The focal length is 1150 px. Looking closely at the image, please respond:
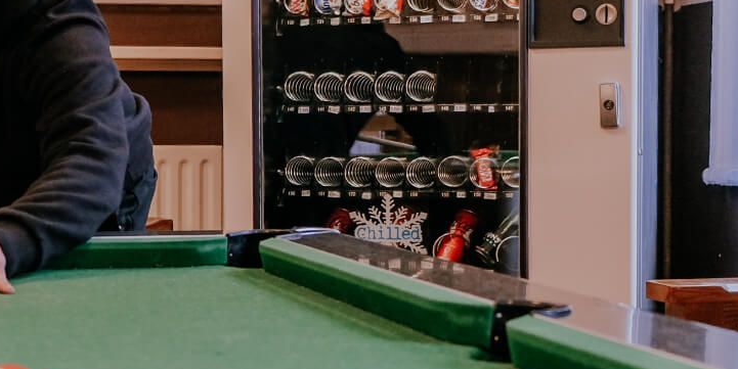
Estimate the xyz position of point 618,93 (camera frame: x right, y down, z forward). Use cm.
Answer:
(70, -26, 337)

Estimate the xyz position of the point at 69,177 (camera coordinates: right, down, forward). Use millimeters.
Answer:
(-539, -12, 2034)

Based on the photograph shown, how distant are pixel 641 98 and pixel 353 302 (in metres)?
2.00

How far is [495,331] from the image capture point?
1.31 m

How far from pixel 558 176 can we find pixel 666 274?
988 mm

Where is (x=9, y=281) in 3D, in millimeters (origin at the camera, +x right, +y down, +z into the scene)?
(-574, 157, 1802)

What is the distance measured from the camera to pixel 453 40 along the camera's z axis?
3.76 metres

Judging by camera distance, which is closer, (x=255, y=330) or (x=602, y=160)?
(x=255, y=330)

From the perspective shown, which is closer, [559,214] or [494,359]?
[494,359]

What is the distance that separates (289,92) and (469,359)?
249cm

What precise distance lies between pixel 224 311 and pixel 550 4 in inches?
82.6

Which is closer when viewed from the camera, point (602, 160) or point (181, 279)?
point (181, 279)

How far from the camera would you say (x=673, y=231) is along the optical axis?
416cm

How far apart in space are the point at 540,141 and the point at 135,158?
1.25m

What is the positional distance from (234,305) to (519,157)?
207 cm

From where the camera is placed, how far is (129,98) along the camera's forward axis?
2.70 m

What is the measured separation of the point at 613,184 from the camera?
338 centimetres

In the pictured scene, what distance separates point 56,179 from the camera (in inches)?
79.1

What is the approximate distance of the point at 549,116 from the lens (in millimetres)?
3397

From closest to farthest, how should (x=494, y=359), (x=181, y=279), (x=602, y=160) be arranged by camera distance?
1. (x=494, y=359)
2. (x=181, y=279)
3. (x=602, y=160)

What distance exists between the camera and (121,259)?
6.52ft

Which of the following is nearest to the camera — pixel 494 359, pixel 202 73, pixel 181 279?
pixel 494 359

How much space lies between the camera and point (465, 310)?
1.34 m
